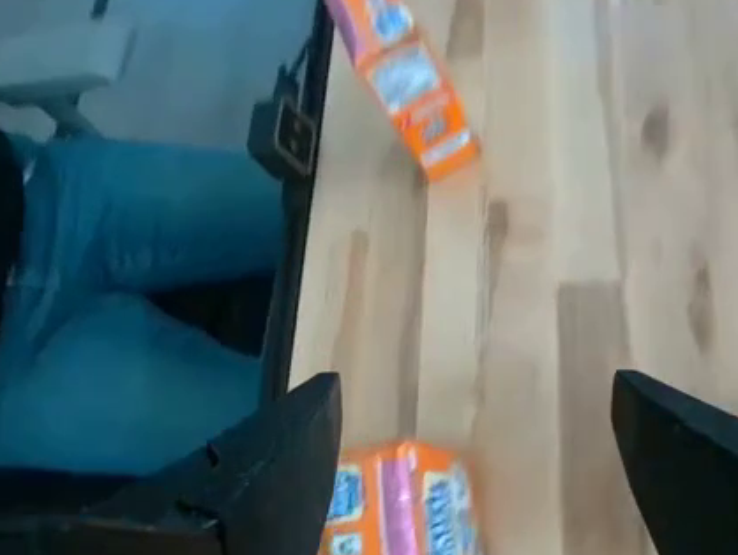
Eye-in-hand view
> How far forward is the orange box at (403,525), measured from the fingertips along where the gripper points?
About 8.1 centimetres
> Should the jaws be shifted right to match up with the orange box at (403,525)?
No
